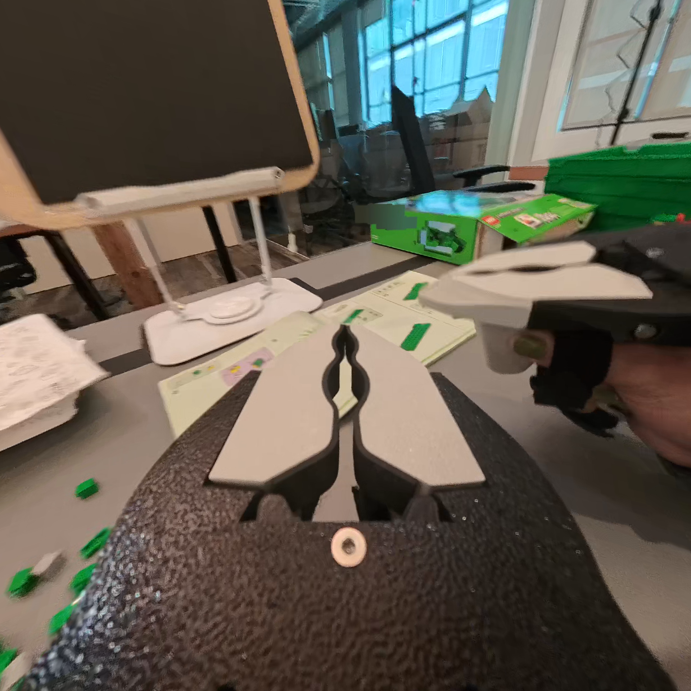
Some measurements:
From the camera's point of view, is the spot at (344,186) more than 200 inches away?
No
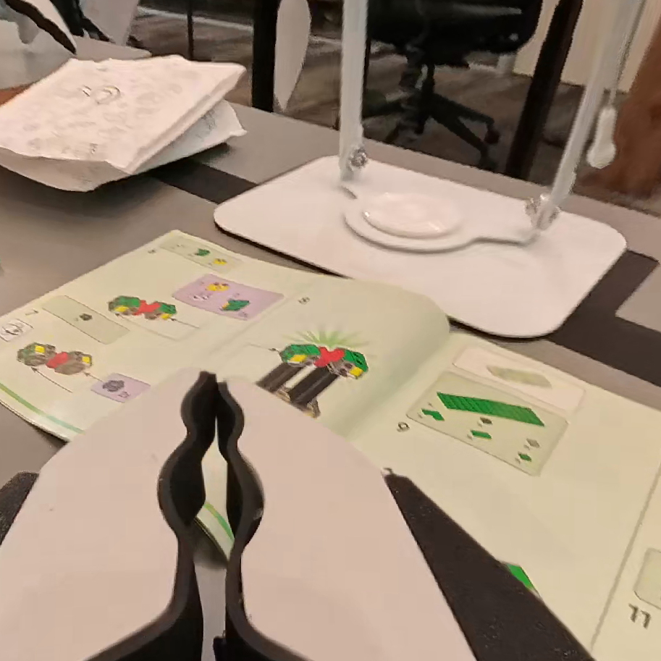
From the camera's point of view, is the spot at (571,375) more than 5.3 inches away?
Yes
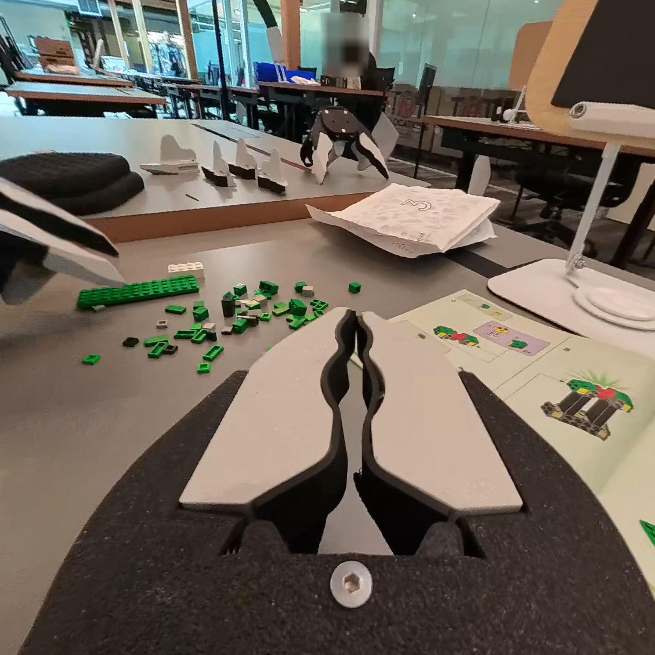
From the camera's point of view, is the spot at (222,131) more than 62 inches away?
No
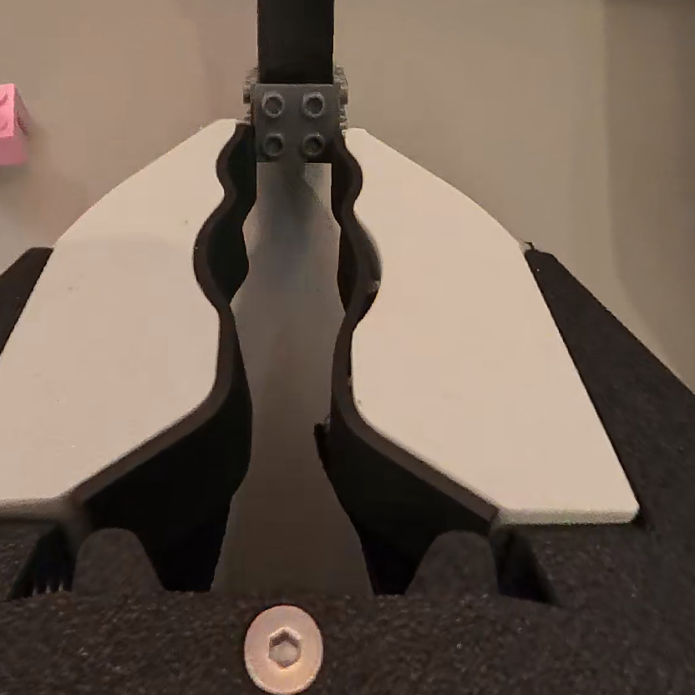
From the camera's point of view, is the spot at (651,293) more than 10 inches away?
No
